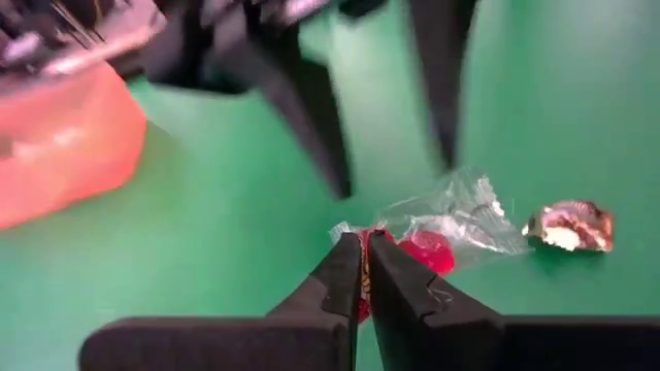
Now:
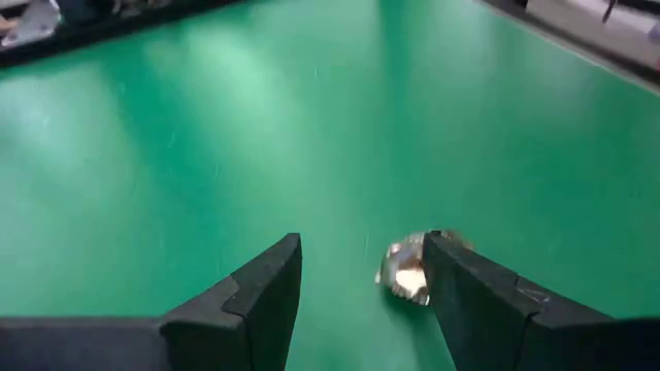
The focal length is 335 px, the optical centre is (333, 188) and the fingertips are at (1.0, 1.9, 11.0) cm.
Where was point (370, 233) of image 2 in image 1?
[517, 197]
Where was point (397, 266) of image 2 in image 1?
[545, 224]
